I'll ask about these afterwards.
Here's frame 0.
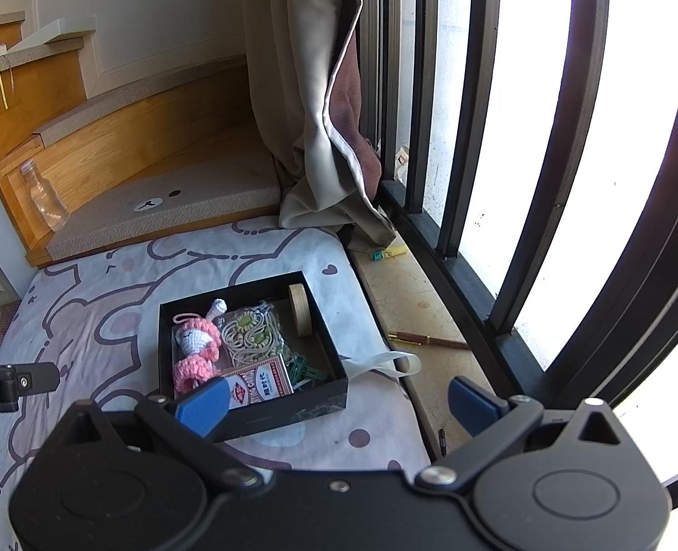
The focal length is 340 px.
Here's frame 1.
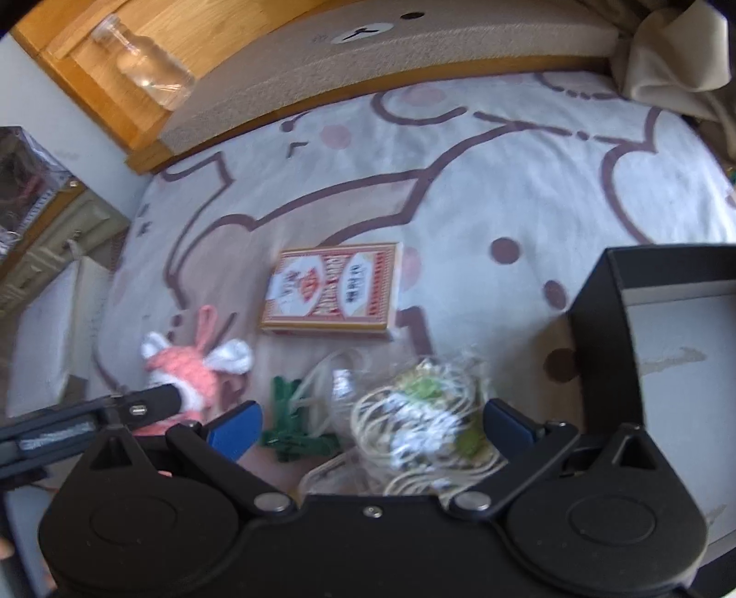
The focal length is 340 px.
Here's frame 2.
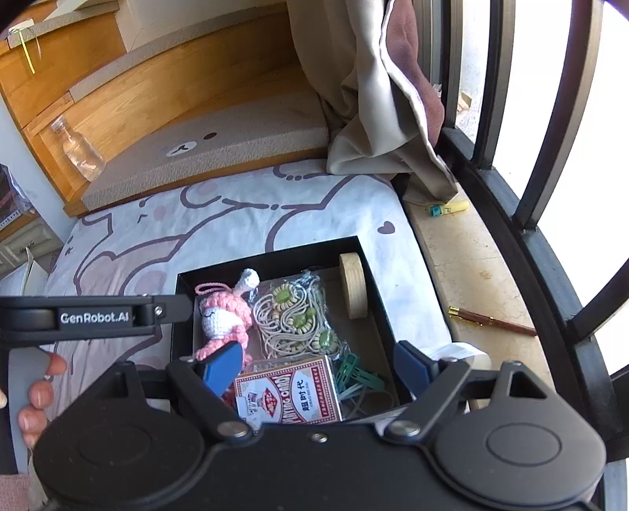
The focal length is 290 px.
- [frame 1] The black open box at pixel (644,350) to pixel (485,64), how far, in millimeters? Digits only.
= 309
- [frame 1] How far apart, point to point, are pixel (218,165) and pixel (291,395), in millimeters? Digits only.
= 301
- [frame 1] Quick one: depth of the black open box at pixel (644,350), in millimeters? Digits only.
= 157
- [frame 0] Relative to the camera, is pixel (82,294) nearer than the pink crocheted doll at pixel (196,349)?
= no
